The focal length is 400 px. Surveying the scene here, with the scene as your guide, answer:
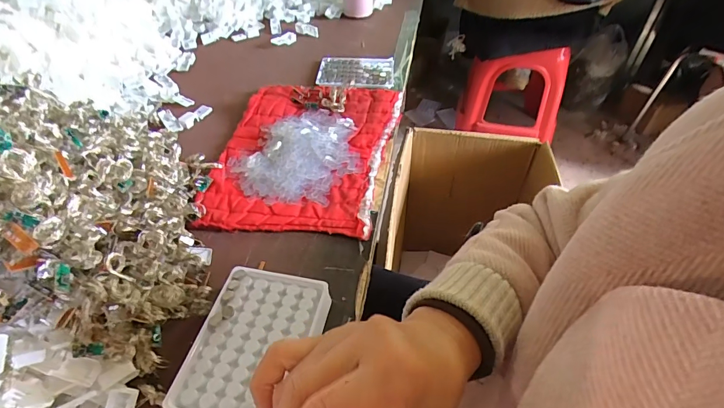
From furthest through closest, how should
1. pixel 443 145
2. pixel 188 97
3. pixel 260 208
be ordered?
1. pixel 443 145
2. pixel 188 97
3. pixel 260 208

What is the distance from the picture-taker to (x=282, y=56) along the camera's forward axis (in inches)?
29.26

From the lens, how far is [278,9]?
0.869 metres

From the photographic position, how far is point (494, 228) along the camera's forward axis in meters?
0.355

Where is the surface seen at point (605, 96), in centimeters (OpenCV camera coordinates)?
(105.3, -46.4, 171.3)

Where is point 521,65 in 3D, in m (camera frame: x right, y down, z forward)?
(0.560, -0.488, 1.393)

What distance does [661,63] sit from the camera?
162.7 centimetres

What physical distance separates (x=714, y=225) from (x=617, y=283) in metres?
0.051

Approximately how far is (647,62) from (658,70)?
2.21 inches

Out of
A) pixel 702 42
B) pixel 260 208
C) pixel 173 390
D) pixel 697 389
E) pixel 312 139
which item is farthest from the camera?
pixel 702 42

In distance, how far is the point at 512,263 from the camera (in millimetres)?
310

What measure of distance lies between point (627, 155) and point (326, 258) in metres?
1.647

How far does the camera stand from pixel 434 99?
6.524 feet

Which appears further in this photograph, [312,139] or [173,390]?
[312,139]

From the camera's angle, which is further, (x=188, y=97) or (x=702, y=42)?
(x=702, y=42)

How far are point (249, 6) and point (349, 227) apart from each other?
0.655 metres

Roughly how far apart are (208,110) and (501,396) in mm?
562

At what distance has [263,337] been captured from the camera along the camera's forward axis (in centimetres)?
33.5

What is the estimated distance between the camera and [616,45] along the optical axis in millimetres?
1752

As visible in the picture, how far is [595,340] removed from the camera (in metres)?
0.195

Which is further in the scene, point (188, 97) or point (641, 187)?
point (188, 97)

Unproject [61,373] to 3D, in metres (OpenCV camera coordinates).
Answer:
(-0.225, 0.127, 0.296)

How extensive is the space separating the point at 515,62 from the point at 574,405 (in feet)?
4.535
